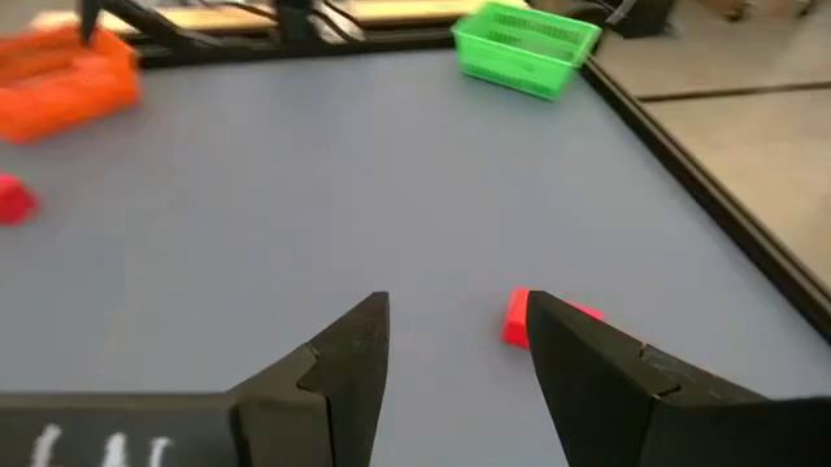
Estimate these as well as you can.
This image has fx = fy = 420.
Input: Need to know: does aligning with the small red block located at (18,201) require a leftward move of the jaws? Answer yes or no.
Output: yes
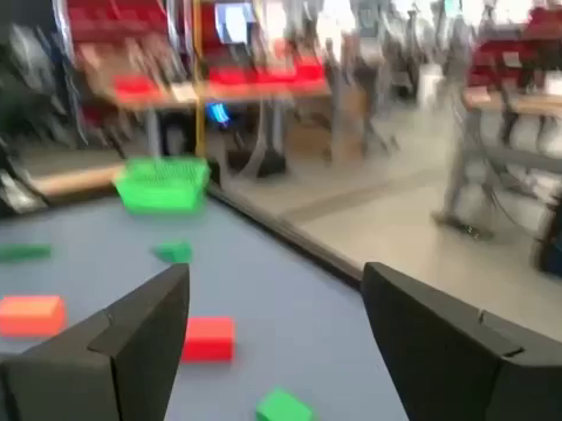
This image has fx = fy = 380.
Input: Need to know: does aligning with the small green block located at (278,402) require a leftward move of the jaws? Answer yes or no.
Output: no
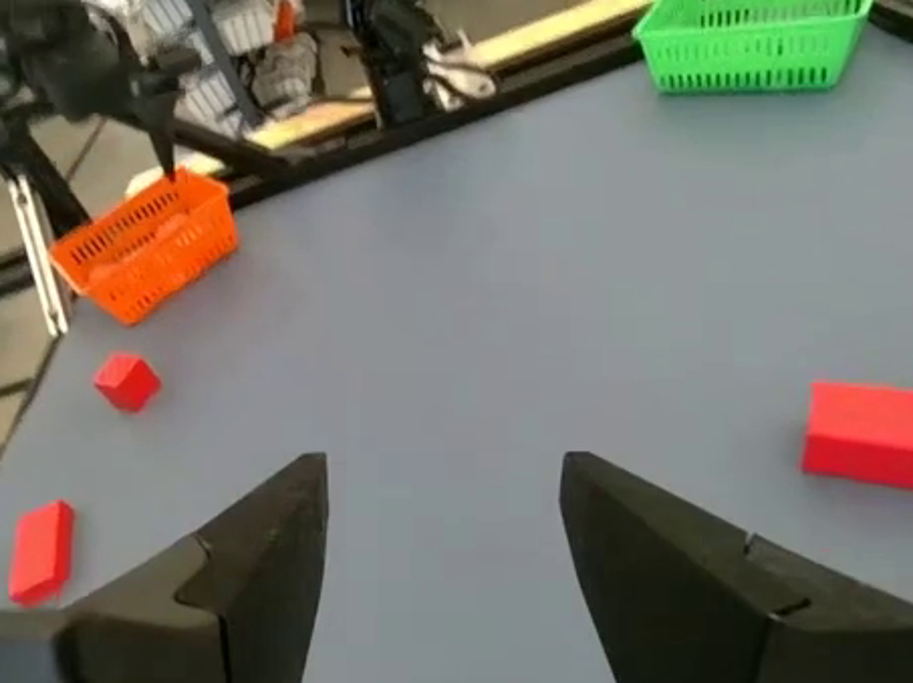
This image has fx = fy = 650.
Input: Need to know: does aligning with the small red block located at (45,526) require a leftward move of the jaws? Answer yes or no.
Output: yes
